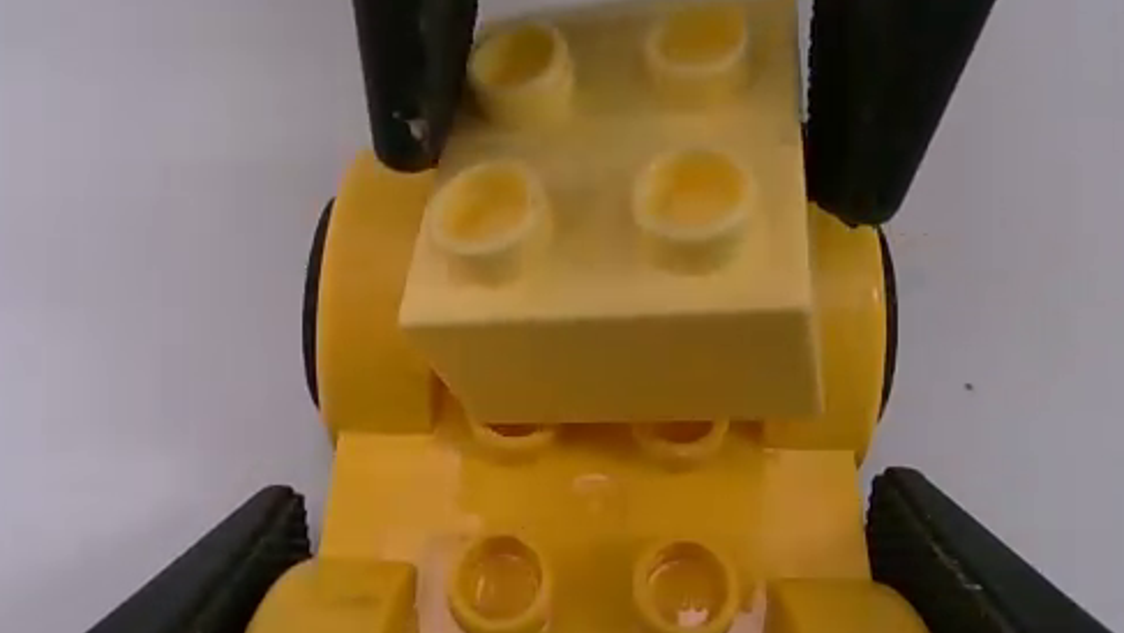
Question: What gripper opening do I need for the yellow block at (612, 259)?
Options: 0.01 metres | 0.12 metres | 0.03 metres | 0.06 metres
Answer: 0.03 metres

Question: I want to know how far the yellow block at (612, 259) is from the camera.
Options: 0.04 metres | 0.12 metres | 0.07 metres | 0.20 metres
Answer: 0.07 metres

